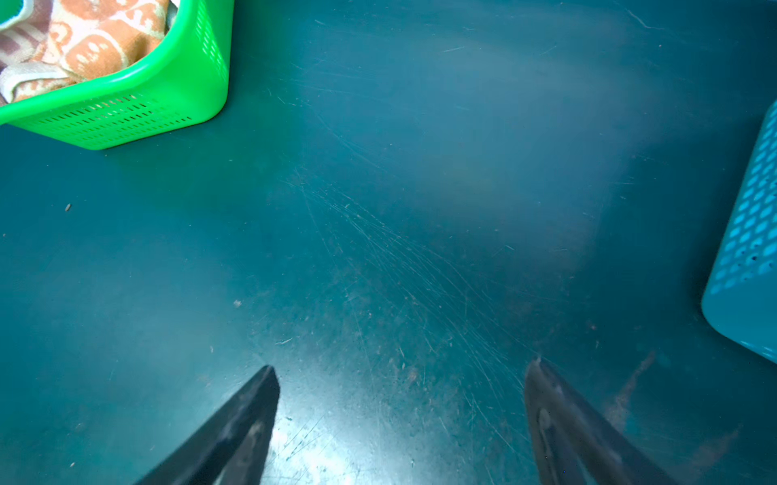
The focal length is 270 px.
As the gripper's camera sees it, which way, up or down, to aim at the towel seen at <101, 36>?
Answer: up
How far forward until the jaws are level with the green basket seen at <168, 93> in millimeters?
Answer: 234
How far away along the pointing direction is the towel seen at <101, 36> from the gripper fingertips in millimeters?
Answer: 238
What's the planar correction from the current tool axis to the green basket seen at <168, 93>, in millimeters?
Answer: left 214, up 77
